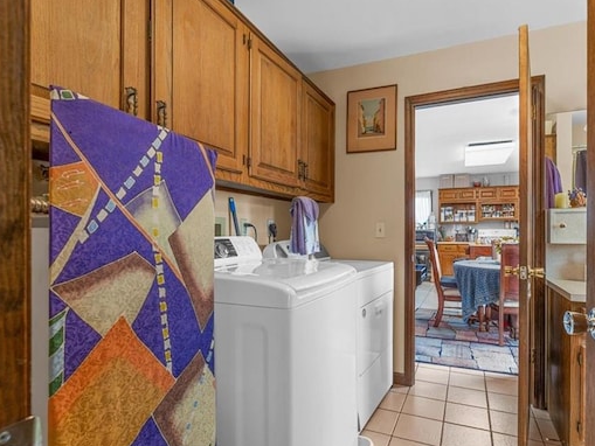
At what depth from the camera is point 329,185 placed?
8.70 ft

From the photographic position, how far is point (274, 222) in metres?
2.48

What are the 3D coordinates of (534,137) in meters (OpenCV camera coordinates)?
(1.51, -0.55, 2.02)

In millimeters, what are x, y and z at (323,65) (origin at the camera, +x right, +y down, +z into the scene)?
(214, -1254, 2675)

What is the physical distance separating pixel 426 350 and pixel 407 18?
274cm

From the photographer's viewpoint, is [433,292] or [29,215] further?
[433,292]

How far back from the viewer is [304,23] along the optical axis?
2.11m

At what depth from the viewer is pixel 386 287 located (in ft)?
7.52

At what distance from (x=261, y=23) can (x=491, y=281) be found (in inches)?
124

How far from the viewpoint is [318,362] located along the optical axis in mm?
1251

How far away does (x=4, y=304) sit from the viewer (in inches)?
13.3

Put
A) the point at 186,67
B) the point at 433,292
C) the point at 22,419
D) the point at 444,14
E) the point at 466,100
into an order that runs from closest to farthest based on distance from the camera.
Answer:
the point at 22,419 < the point at 186,67 < the point at 444,14 < the point at 466,100 < the point at 433,292

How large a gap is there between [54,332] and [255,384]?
64 centimetres

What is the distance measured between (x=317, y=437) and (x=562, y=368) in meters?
1.43

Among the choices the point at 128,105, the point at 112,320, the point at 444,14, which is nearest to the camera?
the point at 112,320

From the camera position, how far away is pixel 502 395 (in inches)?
87.2

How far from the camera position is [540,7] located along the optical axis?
6.09 feet

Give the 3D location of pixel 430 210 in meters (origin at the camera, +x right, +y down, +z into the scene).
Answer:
(3.26, -0.30, 7.93)

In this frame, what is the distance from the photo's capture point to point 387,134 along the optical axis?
2525mm

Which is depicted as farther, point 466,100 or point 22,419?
point 466,100

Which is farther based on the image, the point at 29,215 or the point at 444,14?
the point at 444,14

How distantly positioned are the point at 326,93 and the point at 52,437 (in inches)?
103

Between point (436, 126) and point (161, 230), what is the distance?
4.27 m
